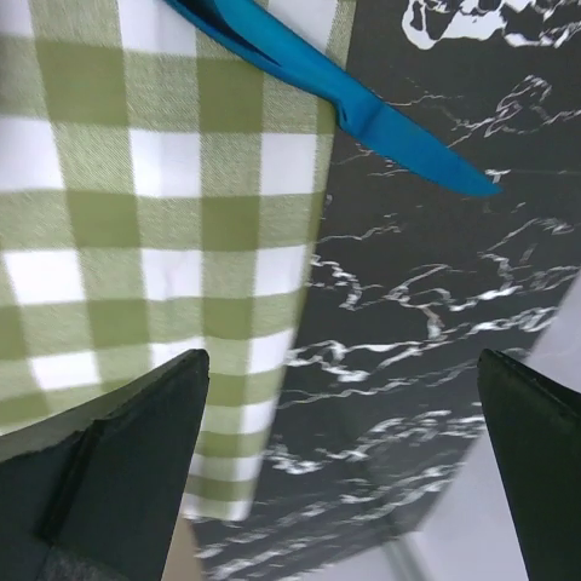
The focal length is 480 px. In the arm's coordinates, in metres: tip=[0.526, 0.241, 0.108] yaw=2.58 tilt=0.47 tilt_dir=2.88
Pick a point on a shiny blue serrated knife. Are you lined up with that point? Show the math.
Shiny blue serrated knife: pixel (240, 24)
Going straight down, the gripper lands at: (260, 228)
Error right in the picture: about 0.005 m (measured parallel to the ground, though from here the point appears left of the landing spot)
Error up in the picture: about 0.076 m
Picture right, in the arm's axes = (cos(yaw), sin(yaw)) = (cos(2.58), sin(2.58)) = (-0.846, 0.533)
Picture up, in the arm's axes = (-sin(yaw), cos(yaw)) = (-0.533, -0.846)
Move = error right * picture right + error up * picture up = 0.005 * (-0.846, 0.533) + 0.076 * (-0.533, -0.846) = (-0.045, -0.062) m
Target = tip + move = (0.526, 0.241) + (-0.045, -0.062) = (0.481, 0.179) m
Length of the move = sqrt((-0.045)^2 + (-0.062)^2) = 0.077 m
Lined up (within 0.02 m)? 0.077 >= 0.02, so no
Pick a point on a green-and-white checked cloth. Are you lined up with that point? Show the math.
Green-and-white checked cloth: pixel (138, 200)
Going straight down, the gripper lands at: (260, 228)
Error right in the picture: about -0.043 m
Error up in the picture: about 0.021 m
Picture right, in the arm's axes = (cos(yaw), sin(yaw)) = (cos(2.58), sin(2.58)) = (-0.846, 0.533)
Picture up, in the arm's axes = (-sin(yaw), cos(yaw)) = (-0.533, -0.846)
Move = error right * picture right + error up * picture up = -0.043 * (-0.846, 0.533) + 0.021 * (-0.533, -0.846) = (0.025, -0.041) m
Target = tip + move = (0.526, 0.241) + (0.025, -0.041) = (0.551, 0.200) m
Length of the move = sqrt(0.025^2 + (-0.041)^2) = 0.048 m
Lined up (within 0.02 m)? 0.048 >= 0.02, so no
